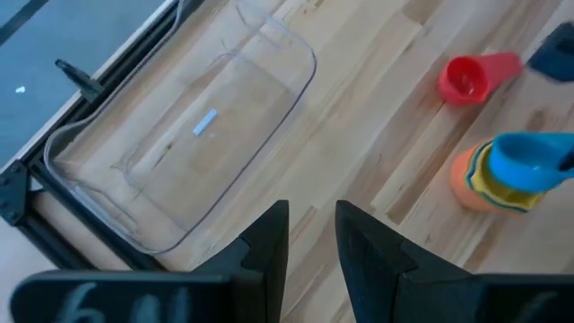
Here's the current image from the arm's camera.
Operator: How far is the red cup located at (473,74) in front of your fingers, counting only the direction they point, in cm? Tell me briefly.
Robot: 30.0 cm forward.
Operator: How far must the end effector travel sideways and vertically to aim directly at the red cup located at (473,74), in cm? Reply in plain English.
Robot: 23.1 cm to the right and 3.6 cm up in the gripper frame.
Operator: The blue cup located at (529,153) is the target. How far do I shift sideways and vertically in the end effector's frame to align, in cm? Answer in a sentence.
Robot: Aligning the claw with the blue cup located at (529,153) in the tool frame takes 22.9 cm to the right and 3.3 cm down.
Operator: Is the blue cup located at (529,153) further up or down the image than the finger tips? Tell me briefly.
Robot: The blue cup located at (529,153) is further up in the image.
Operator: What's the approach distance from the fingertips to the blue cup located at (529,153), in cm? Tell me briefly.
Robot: Looks like 17.7 cm.
